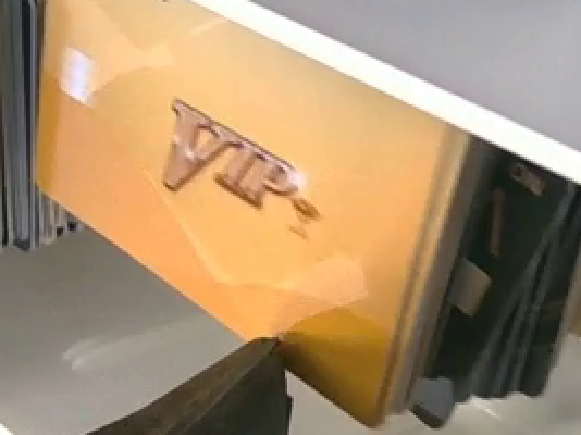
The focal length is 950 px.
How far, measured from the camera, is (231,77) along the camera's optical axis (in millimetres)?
148

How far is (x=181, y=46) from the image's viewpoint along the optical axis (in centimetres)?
15.4

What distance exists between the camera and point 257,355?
0.459 feet

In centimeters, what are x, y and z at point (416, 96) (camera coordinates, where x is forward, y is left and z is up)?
(10.3, -1.4, 1.3)

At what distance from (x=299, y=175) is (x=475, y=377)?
0.043m

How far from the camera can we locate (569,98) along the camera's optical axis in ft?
0.349

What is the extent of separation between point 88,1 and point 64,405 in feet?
0.249

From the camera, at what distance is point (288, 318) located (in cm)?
15.1

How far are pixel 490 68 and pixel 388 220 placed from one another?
30 millimetres

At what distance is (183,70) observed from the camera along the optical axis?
15.5cm

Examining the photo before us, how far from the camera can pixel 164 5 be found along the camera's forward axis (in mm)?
154

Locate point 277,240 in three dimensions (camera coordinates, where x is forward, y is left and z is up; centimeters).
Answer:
(14.9, 0.1, -0.4)

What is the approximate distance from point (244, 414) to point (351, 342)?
23 millimetres

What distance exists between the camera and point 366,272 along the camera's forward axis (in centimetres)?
13.7

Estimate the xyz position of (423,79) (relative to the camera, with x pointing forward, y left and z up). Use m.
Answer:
(0.103, -0.015, 0.015)

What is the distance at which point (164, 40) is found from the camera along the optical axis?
0.156 meters
